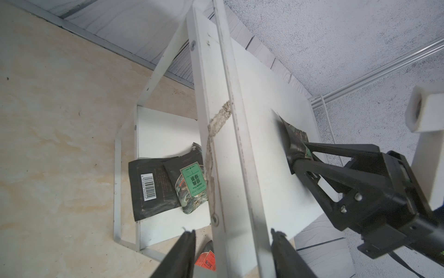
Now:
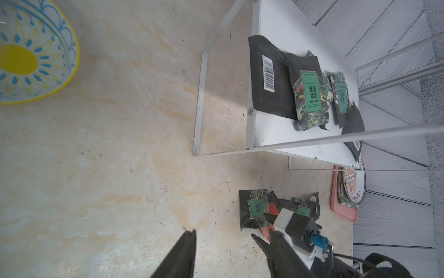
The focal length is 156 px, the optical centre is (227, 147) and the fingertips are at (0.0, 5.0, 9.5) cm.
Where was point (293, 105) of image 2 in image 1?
[177, 198]
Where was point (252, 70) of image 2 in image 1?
[132, 190]
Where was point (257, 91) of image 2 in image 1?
[138, 206]
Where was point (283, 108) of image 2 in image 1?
[168, 204]
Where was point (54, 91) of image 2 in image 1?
out of view
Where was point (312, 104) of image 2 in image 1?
[196, 188]
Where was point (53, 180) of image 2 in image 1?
out of view
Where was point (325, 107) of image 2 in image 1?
[210, 183]
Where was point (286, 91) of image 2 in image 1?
[169, 190]
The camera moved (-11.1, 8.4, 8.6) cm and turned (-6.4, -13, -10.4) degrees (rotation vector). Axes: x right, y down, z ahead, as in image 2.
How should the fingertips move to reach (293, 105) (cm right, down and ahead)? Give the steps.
Same point in image 1: (177, 198)
Lens distortion: small
Corrected for the turn = (177, 198) rotated by (6.4, 13, 10.4) degrees = (208, 171)
Parallax in x = 208 - 293 = -85 px
Pixels from centre = 208 - 227 = -19 px
Depth = (focal length * move right - pixels from centre * move ahead) / parallax = (156 * (-11.1) - (-19) * 8.6) / (-85) = (-1731.6 - (-163.4)) / (-85) = -1568.2 / (-85) = 18.4 cm
Right of the camera ≈ 7.8 cm
Down from the camera ≈ -4.7 cm
From the fingertips = (right, down, depth) - fingertips = (7.8, -4.7, 18.4) - (0.0, 5.0, 9.5) = (7.8, -9.7, 8.9) cm
Would the fingertips close on that exact spot? no
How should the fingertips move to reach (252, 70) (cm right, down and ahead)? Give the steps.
Same point in image 1: (132, 190)
Lens distortion: small, but non-square pixels can throw off triangulation
Depth by eye ≈ 16.1 cm
Right of the camera ≈ 2.6 cm
Down from the camera ≈ -7.5 cm
From the fingertips = (right, down, depth) - fingertips = (2.6, -7.5, 16.1) - (0.0, 5.0, 9.5) = (2.6, -12.5, 6.6) cm
Would the fingertips close on that exact spot? no
